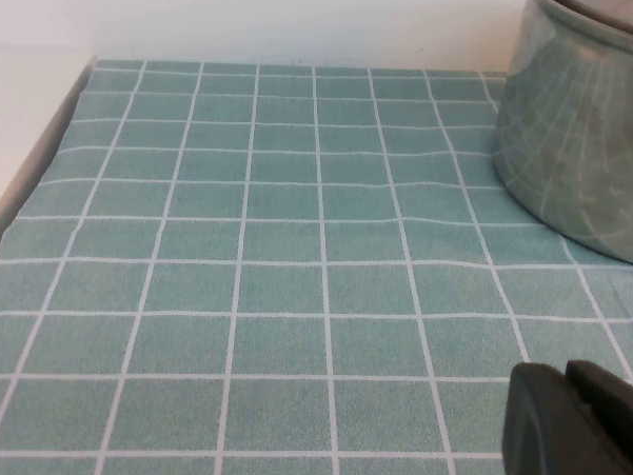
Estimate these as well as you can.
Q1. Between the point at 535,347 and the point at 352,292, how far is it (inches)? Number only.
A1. 4.0

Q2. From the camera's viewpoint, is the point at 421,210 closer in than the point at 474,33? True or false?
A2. True.

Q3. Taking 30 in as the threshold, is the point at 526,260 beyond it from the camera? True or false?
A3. False.

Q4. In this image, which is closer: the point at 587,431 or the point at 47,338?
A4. point at 587,431

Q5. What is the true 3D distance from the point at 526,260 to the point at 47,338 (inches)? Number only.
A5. 10.7

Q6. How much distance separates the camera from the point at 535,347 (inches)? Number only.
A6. 13.1

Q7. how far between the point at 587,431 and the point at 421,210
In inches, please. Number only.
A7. 13.4

